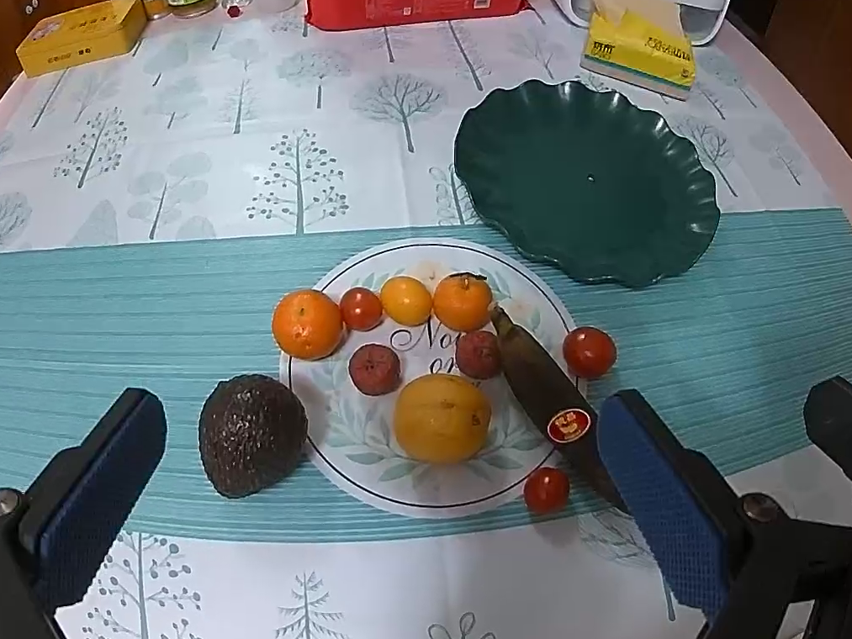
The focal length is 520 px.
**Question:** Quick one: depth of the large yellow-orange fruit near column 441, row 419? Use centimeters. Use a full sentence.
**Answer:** In this image, the depth of the large yellow-orange fruit near column 441, row 419 is roughly 25.8 centimeters.

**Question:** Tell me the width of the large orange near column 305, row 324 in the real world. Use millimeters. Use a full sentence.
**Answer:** Side to side, the width of the large orange near column 305, row 324 is about 44 millimeters.

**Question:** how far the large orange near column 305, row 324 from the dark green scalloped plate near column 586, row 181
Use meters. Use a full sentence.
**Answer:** The estimated distance from the dark green scalloped plate near column 586, row 181 to the large orange near column 305, row 324 is 0.271 meters.

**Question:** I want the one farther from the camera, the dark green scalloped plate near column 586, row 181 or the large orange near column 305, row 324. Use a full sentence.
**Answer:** From the camera's viewpoint, the farther of the dark green scalloped plate near column 586, row 181 and the large orange near column 305, row 324 is the dark green scalloped plate.

